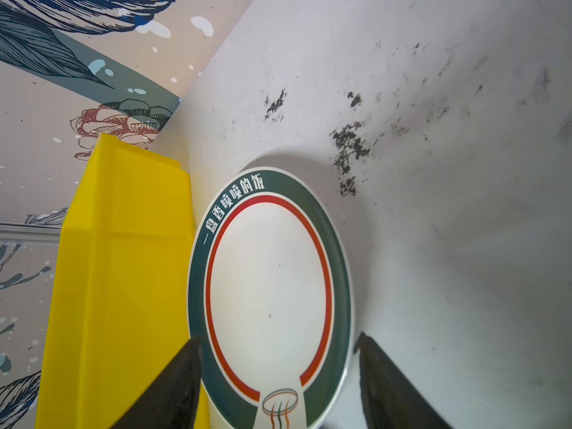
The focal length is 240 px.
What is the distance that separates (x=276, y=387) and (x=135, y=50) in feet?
1.290

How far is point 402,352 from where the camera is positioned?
126 millimetres

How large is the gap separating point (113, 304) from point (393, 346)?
0.714ft

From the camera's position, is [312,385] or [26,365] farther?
[26,365]

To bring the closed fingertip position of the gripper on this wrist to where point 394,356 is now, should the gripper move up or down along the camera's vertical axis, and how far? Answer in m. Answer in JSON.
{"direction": "down", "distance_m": 0.020}

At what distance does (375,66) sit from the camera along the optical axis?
0.155m

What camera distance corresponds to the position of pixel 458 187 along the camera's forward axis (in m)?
0.118

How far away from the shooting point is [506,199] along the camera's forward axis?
0.106m

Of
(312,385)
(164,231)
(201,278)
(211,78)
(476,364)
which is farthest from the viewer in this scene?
(211,78)

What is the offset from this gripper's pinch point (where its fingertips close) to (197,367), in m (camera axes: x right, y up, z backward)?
(-0.030, -0.004, 0.007)

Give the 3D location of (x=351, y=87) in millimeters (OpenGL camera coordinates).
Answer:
(45, 81, -164)

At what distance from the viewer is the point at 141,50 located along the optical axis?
30.8cm

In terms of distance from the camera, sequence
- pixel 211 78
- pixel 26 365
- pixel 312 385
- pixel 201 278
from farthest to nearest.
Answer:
pixel 26 365 > pixel 211 78 > pixel 201 278 > pixel 312 385

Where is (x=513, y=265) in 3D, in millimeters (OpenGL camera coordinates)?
(95, -20, -102)

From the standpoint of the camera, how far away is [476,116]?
4.58 inches

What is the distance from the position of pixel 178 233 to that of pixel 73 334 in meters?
0.239

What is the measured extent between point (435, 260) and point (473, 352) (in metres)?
0.038

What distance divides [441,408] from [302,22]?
0.261 meters

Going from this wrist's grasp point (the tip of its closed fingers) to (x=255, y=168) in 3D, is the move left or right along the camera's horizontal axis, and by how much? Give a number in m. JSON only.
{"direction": "left", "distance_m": 0.022}

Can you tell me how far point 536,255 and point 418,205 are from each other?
0.154 feet

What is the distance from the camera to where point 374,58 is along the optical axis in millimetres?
156

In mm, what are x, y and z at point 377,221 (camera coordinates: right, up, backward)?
(53, -3, -142)

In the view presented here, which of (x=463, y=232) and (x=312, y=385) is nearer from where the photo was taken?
(x=463, y=232)

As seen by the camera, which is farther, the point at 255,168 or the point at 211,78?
the point at 211,78

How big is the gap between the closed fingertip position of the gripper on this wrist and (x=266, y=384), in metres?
0.111

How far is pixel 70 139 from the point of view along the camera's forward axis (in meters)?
0.419

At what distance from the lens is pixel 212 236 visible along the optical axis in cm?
23.3
